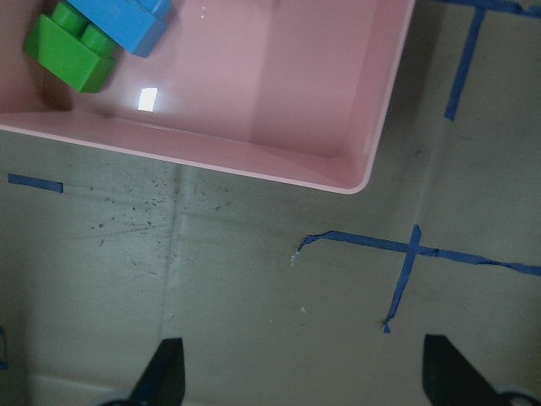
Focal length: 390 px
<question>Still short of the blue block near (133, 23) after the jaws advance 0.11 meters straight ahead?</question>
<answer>yes</answer>
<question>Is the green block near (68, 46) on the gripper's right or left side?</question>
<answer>left</answer>
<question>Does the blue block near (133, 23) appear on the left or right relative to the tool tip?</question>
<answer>left</answer>
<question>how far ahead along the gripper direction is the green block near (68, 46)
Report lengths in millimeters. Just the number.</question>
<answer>203</answer>
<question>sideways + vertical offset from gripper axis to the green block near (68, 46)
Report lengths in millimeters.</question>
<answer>left: 191 / up: 174</answer>
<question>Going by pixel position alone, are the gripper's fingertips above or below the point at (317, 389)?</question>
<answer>above</answer>
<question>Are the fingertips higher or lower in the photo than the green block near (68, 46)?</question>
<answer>lower</answer>
